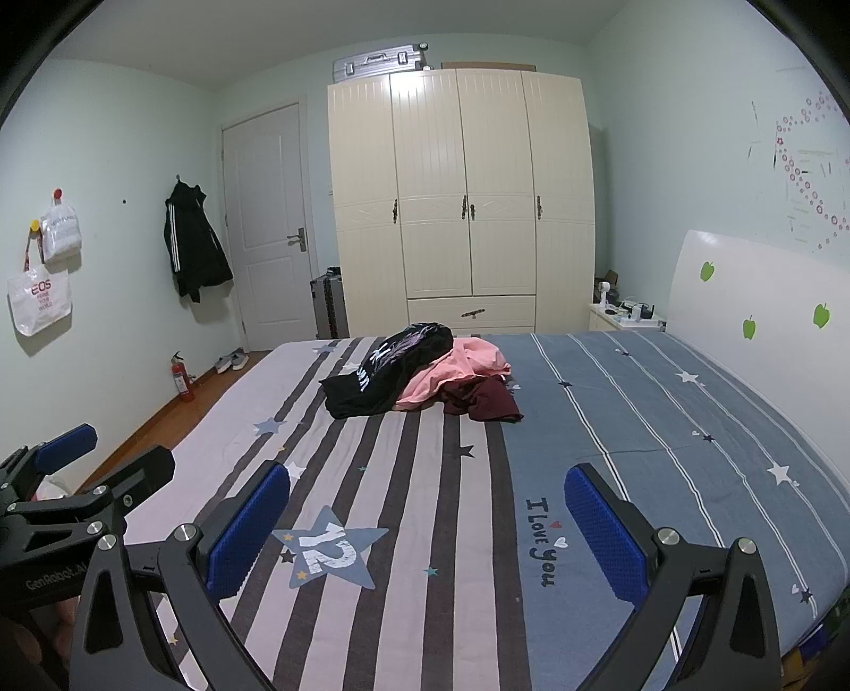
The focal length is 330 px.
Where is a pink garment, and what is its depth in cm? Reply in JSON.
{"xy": [470, 358], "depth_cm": 91.5}
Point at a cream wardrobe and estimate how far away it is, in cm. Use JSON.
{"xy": [461, 176], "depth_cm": 164.0}
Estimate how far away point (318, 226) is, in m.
2.300
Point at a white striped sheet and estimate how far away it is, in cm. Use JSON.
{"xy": [399, 651], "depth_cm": 32.6}
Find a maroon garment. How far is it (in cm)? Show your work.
Position in the image: (482, 397)
Opposite edges: (478, 421), (479, 377)
Apparent size = √((479 - 478)² + (421 - 377)²) = 44 px
True size ≈ 12.0 cm
Distance from the camera = focal length × true size / apparent size = 330 × 12.0 / 44 = 90.0 cm
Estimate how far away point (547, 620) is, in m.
0.342
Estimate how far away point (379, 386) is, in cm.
91.7
